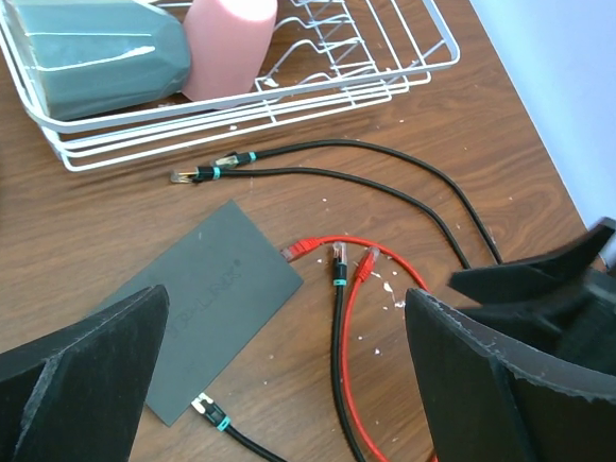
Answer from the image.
<question>Which is nearer in depth, the spot at (320, 210) or the spot at (438, 451)?
[1] the spot at (438, 451)
[2] the spot at (320, 210)</question>
<answer>1</answer>
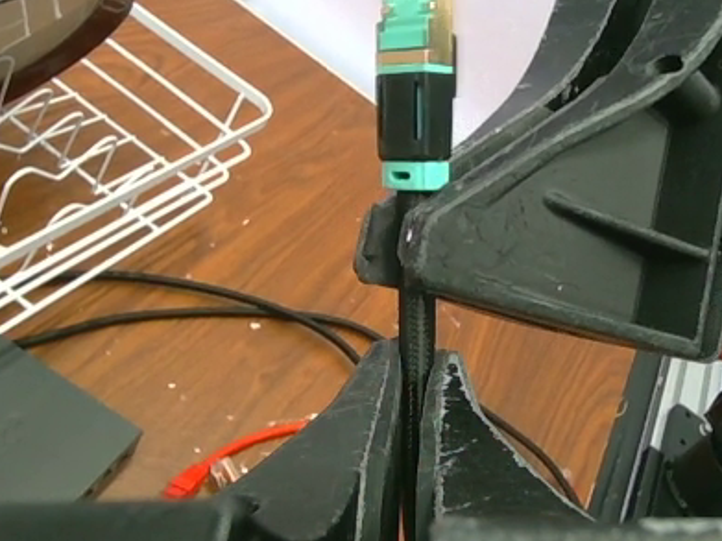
<question>Which is nearer in depth, the spot at (486, 218) or the spot at (466, 119)?
[1] the spot at (486, 218)
[2] the spot at (466, 119)</question>
<answer>1</answer>
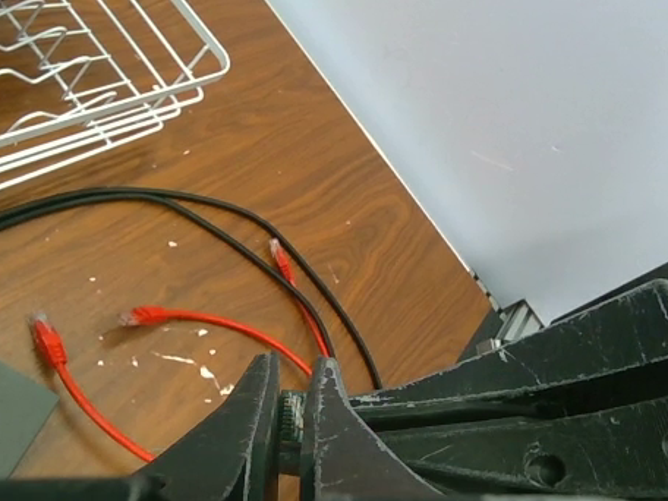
<question>Which is nearer in depth, the spot at (407, 213) or the spot at (615, 412)?
[1] the spot at (615, 412)
[2] the spot at (407, 213)</question>
<answer>1</answer>
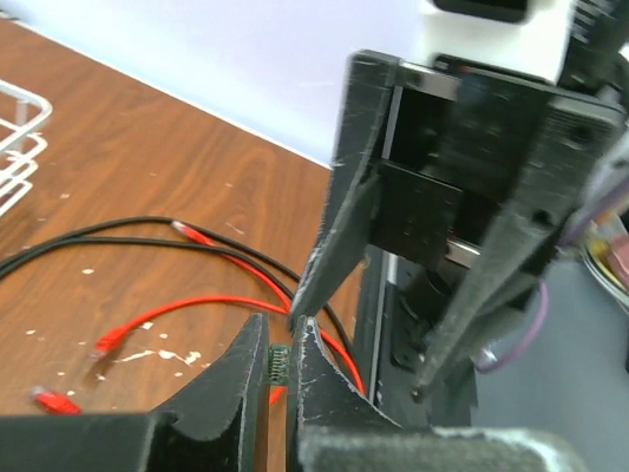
<question>Which is nearer in depth, the spot at (530, 215) or the spot at (392, 122)?
[1] the spot at (530, 215)
[2] the spot at (392, 122)</question>
<answer>1</answer>
